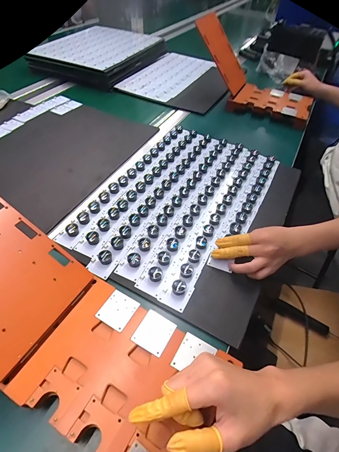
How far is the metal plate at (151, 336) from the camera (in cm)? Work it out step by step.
Edges: (164, 317), (144, 349)
True size: about 5.1 cm
Size in pixels = sqrt((164 - 144)^2 + (349 - 317)^2) = 38 px
Focal length: about 260 px
Depth = focal length * true size / size in pixels = 260 * 5.1 / 38 = 34.9 cm
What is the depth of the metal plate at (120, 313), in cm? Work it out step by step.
Edges: (127, 296), (107, 325)
True size: about 5.0 cm
Size in pixels = sqrt((127 - 107)^2 + (325 - 296)^2) = 35 px
Depth = focal length * true size / size in pixels = 260 * 5.0 / 35 = 37.1 cm
